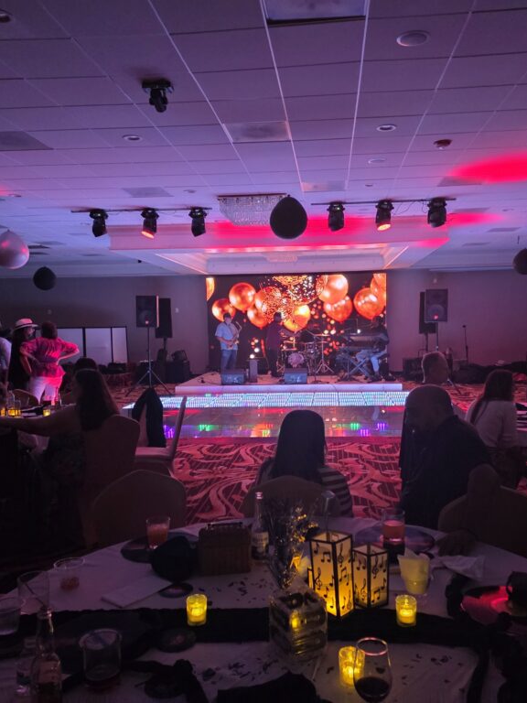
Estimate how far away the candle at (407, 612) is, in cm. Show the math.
Edge pixels: (406, 594), (406, 627)
Real size ~ 9.1 cm
Apparent size = 627 - 594 = 33 px
Focal length ~ 620 px
Distance = focal length * real size / apparent size = 620 * 9.1 / 33 = 171.0 cm
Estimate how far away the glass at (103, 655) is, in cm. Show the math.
Edge pixels: (100, 628), (99, 690)
Real size ~ 14.5 cm
Apparent size = sqrt((100 - 99)**2 + (690 - 628)**2) = 62 px
Distance = focal length * real size / apparent size = 620 * 14.5 / 62 = 145.0 cm
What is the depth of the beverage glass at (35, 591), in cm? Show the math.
Edge pixels: (33, 571), (33, 612)
Real size ~ 12.1 cm
Apparent size = 612 - 571 = 41 px
Distance = focal length * real size / apparent size = 620 * 12.1 / 41 = 183.0 cm
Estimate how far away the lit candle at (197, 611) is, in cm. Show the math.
Edge pixels: (196, 593), (196, 626)
Real size ~ 9.4 cm
Apparent size = 626 - 593 = 33 px
Distance = focal length * real size / apparent size = 620 * 9.4 / 33 = 176.6 cm
